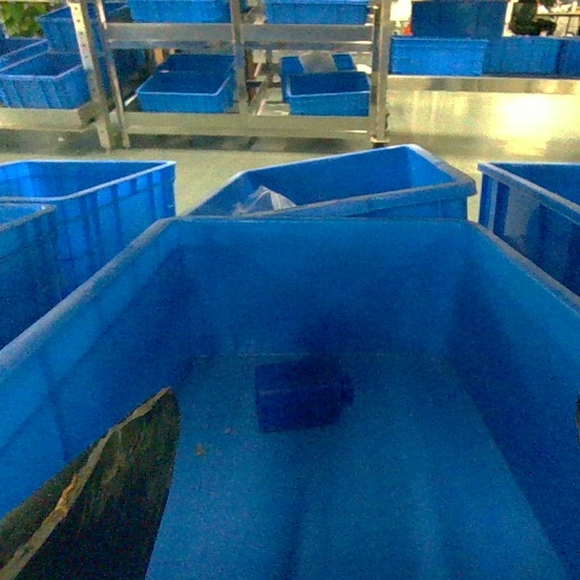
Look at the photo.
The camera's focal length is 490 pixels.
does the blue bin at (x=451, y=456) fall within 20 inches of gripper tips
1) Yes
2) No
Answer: 1)
